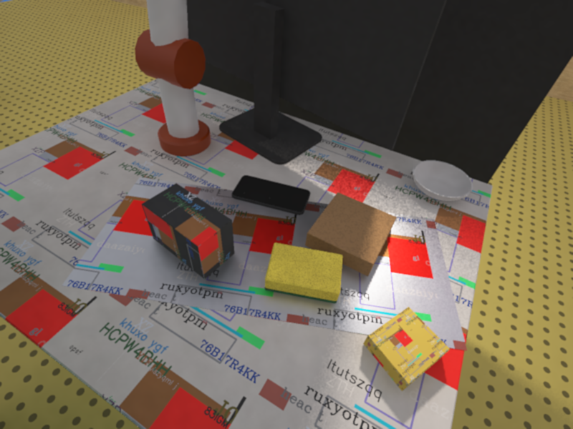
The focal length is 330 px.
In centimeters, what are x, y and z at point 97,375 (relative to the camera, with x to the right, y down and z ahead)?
(-23.5, 20.1, 40.7)

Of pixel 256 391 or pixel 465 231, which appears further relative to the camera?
pixel 465 231

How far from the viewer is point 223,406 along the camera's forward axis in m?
0.39

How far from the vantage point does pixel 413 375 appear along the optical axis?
0.41 meters

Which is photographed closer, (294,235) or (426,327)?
(426,327)

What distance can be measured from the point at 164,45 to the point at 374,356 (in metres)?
0.61

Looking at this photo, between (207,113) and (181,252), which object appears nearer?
(181,252)

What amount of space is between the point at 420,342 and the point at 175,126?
607mm

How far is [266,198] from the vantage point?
0.64 m

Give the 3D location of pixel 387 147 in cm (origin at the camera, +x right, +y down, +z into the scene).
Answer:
(18.8, -12.5, 61.0)

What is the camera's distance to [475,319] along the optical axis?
1265 millimetres

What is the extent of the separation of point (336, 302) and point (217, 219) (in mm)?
221

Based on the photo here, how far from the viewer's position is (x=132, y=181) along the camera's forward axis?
0.66 m

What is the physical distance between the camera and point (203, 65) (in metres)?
0.65

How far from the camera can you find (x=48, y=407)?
0.97 metres

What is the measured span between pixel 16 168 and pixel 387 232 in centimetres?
74.1

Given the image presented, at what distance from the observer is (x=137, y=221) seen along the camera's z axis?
587mm
